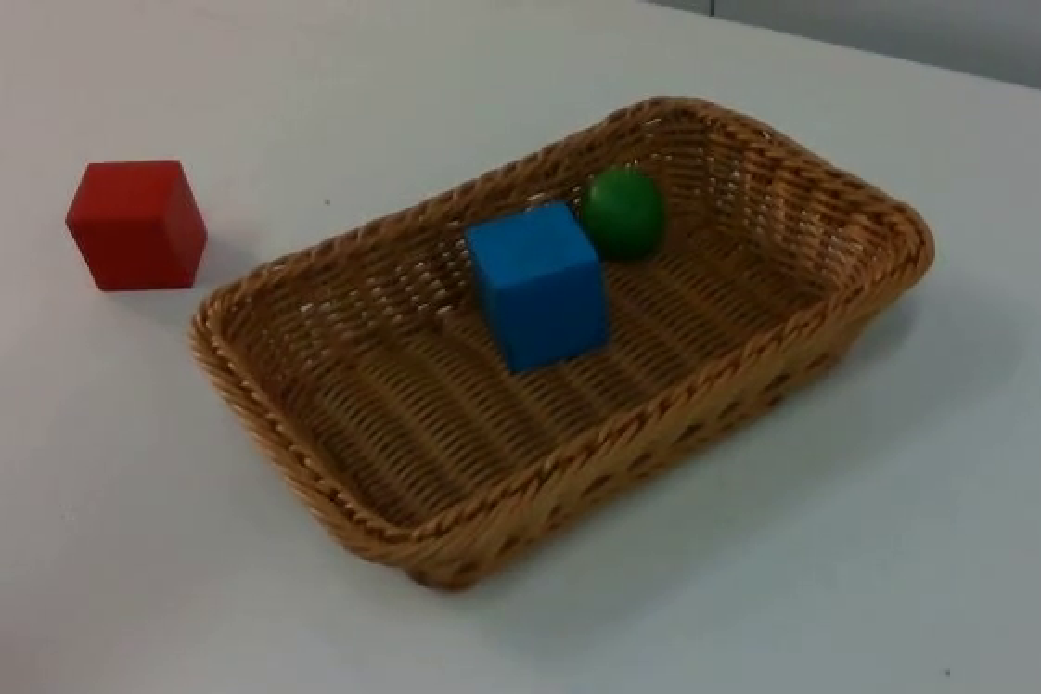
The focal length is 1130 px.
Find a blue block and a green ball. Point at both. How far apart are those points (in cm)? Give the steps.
Blue block: pixel (539, 269), depth ≈ 49.1 cm
Green ball: pixel (624, 203), depth ≈ 55.3 cm
Offset across the image ≈ 5.9 cm
Depth offset = 55.3 - 49.1 = 6.2 cm
Straight-line distance = √(offset across the image² + depth offset²) = √(5.9² + 6.2²) = 8.6 cm
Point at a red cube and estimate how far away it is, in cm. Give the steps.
Position in the image: (134, 218)
Opposite edges: (69, 228), (203, 223)
Span in pixels = √((203 - 69)² + (228 - 223)²) = 134 px
True span ≈ 6.5 cm
Depth = focal length · true span / span in pixels = 1130 · 6.5 / 134 = 54.8 cm
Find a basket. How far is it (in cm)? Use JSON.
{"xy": [353, 357], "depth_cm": 53.1}
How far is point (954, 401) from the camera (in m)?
0.519
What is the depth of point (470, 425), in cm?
50.3
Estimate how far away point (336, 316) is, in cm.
52.3
